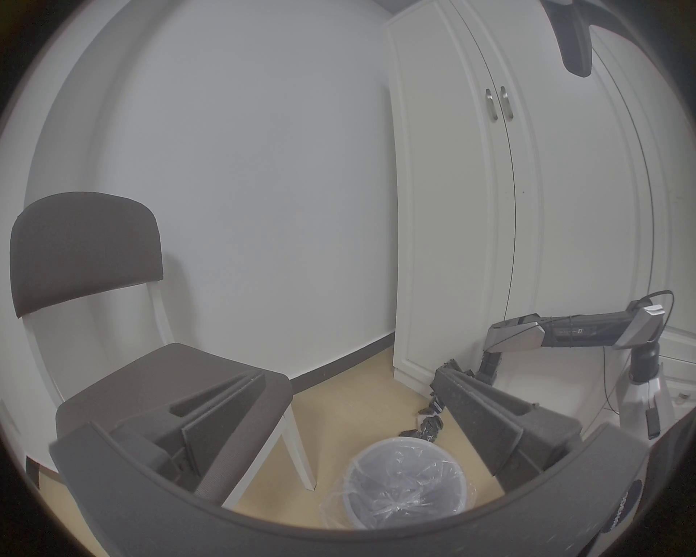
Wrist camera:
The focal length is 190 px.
- Please report the distance between the lens and the spot at pixel (310, 321). [cm]
- About 75.5 cm.
- Is the separation between the spot at pixel (381, 347) and the camera under 60 cm? (Y/N)
- N.
- How much distance separates the camera from the spot at pixel (482, 343)? [cm]
- About 47.9 cm.
